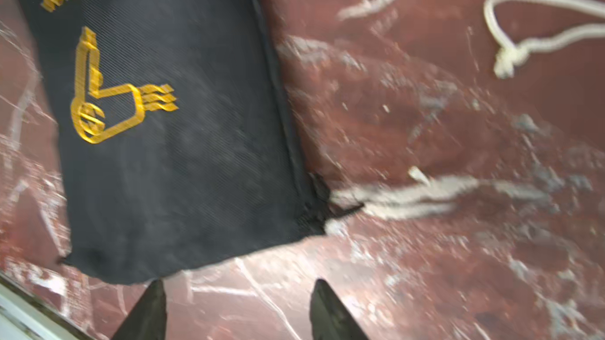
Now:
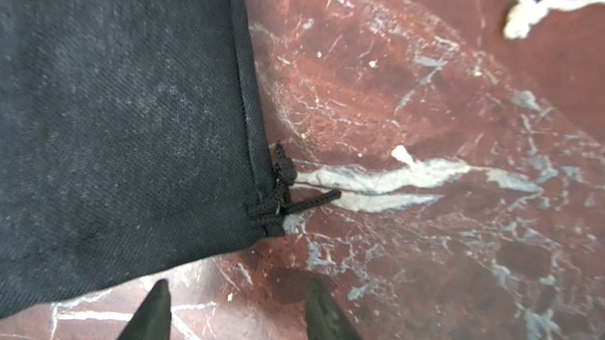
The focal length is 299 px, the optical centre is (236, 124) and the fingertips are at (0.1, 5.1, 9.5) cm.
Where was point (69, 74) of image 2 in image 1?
[189, 147]
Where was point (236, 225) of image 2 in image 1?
[289, 228]
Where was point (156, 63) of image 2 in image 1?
[233, 134]
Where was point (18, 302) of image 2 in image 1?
[174, 268]
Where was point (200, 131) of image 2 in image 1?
[262, 171]
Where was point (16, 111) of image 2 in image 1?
[166, 169]
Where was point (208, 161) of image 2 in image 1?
[268, 188]
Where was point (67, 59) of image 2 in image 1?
[188, 139]
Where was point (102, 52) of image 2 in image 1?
[204, 133]
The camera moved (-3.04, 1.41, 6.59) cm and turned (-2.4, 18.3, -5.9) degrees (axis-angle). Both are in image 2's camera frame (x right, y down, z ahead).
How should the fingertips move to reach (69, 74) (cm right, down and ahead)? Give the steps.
Match in image 1: (189, 147)
Lens distortion: small, but non-square pixels can throw off triangulation
Depth by eye ≈ 9.2 cm
Right of the camera = (x - centre x) * depth / focal length = (69 - 236) * 9.2 / 299 = -5.1 cm
Down from the camera = (y - centre y) * depth / focal length = (74 - 124) * 9.2 / 299 = -1.5 cm
Offset = (right, down, depth) - fingertips = (-5.1, -1.5, 9.2) - (0.1, 5.1, 9.5) = (-5.2, -6.6, -0.3) cm
Between the fingers? no
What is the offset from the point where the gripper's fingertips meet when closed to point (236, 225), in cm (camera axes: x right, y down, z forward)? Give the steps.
Match in image 1: (289, 228)
Lens distortion: small
Corrected for the turn = (289, 228) rotated by (2.4, -18.3, 5.9) degrees = (183, 214)
Parallax in x = 183 - 236 = -53 px
Pixels from centre = 183 - 236 = -53 px
Depth = (focal length * move right - pixels from centre * move ahead) / parallax = (299 * (-3.04) - (-53) * 6.59) / (-53) = (-908.96 - (-349.27)) / (-53) = -559.69 / (-53) = 10.6 cm
Right of the camera ≈ 0.0 cm
Down from the camera ≈ 3.3 cm
Offset = (right, down, depth) - fingertips = (0.0, 3.3, 10.6) - (0.1, 5.1, 9.5) = (-0.1, -1.8, 1.1) cm
Between the fingers? no
